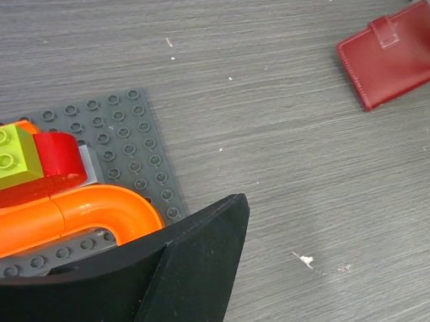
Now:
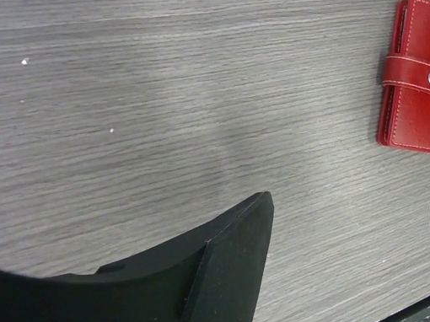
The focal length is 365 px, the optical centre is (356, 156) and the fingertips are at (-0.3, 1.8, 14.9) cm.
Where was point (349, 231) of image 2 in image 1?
[407, 250]
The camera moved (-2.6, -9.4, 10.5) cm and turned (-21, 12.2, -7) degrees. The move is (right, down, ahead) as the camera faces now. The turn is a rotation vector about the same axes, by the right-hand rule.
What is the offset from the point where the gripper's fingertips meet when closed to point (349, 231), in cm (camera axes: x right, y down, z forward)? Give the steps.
Same point in image 1: (407, 250)
Lens distortion: small
Corrected for the turn = (407, 250) rotated by (21, -12.2, 7) degrees = (325, 114)
Disparity in y = 114 - 231 = -117 px
Pixels from centre = 114 - 156 = -42 px
Depth = (focal length * move down - pixels from centre * move ahead) / disparity = (365 * (-9.4) - (-42) * 10.5) / (-117) = (-3431 - (-441)) / (-117) = -2990 / (-117) = 25.6 cm
Right of the camera = (x - centre x) * depth / focal length = (349 - 356) * 25.6 / 365 = -0.5 cm
Down from the camera = (y - centre y) * depth / focal length = (231 - 156) * 25.6 / 365 = 5.3 cm
Offset = (right, down, depth) - fingertips = (-0.5, 5.3, 25.6) - (-0.3, 1.8, 14.9) = (-0.2, 3.5, 10.7) cm
Between the fingers? no
